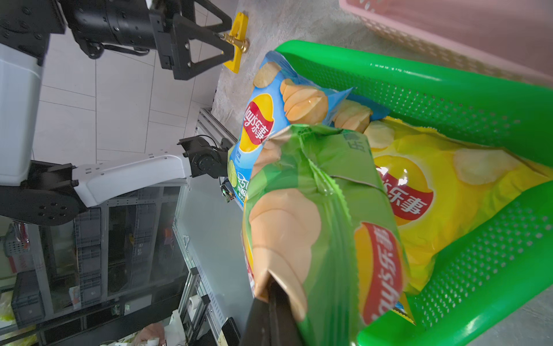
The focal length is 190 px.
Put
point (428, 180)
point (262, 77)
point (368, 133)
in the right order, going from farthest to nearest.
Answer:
1. point (262, 77)
2. point (368, 133)
3. point (428, 180)

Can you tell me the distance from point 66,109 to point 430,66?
790mm

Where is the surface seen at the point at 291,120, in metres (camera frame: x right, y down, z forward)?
(0.026, -0.065, 0.223)

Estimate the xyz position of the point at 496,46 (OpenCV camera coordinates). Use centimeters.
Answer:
(24.0, -13.3, 20.4)

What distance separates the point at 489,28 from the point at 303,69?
20.3 centimetres

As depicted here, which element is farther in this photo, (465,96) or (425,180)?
(425,180)

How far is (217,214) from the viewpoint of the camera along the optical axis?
64.2 centimetres

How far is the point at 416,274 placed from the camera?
207 millimetres

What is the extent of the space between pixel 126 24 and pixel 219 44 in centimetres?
11.8

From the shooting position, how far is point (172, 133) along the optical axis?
2.356 ft

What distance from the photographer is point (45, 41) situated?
23.7 centimetres

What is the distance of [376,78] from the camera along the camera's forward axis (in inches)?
7.94

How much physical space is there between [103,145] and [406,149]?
79.8 cm

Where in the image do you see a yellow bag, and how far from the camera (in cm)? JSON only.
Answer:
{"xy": [463, 194], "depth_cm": 17.8}

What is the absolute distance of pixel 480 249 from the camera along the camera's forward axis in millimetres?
177

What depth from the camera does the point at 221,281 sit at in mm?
628

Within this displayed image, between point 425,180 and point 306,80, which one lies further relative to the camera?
point 306,80

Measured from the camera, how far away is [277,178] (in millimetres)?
100
